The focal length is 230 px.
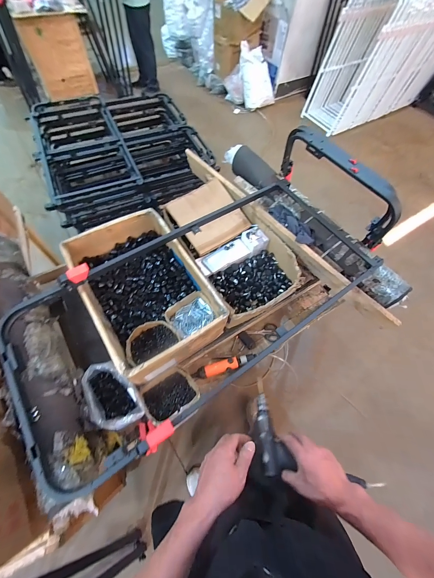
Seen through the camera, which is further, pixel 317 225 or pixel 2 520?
pixel 317 225

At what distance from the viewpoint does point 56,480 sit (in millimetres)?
486

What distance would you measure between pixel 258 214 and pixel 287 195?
13.5 cm

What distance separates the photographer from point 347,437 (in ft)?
4.662

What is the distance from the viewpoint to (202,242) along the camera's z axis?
898 mm

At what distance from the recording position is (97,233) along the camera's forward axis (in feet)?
2.720

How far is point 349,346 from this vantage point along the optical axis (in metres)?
1.582

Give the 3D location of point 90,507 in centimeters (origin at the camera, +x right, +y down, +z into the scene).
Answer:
(-27.9, 48.2, 51.1)

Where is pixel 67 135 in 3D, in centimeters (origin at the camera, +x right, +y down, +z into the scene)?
(-116.0, -119.6, 180.2)

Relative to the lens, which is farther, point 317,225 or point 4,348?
point 317,225

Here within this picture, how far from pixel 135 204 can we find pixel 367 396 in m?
1.932

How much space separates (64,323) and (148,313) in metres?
0.321

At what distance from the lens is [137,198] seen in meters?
1.502

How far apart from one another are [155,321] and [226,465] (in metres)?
0.474

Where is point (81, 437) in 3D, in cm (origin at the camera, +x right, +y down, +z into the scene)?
(-33.2, 36.6, 57.0)

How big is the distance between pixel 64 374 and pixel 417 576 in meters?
0.773

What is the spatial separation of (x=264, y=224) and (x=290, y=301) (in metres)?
0.331

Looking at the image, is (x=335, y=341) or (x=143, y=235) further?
(x=335, y=341)

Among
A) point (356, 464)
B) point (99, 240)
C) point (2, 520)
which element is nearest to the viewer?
point (2, 520)

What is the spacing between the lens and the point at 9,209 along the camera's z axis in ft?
3.263

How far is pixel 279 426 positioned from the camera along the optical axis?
1333 mm

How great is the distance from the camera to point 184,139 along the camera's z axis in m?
1.843

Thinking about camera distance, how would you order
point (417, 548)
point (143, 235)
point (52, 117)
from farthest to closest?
point (52, 117)
point (143, 235)
point (417, 548)
